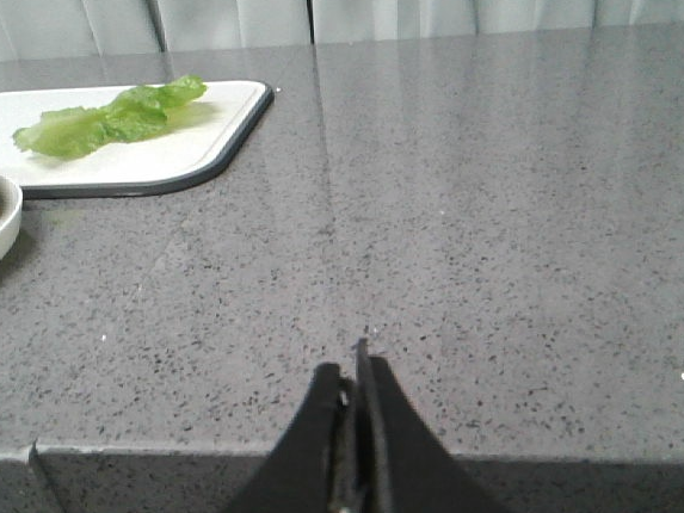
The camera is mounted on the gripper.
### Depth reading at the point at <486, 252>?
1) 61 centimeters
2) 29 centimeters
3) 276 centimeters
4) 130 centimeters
2)

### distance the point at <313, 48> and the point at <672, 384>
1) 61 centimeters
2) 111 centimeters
1)

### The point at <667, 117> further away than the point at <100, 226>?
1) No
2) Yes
2)

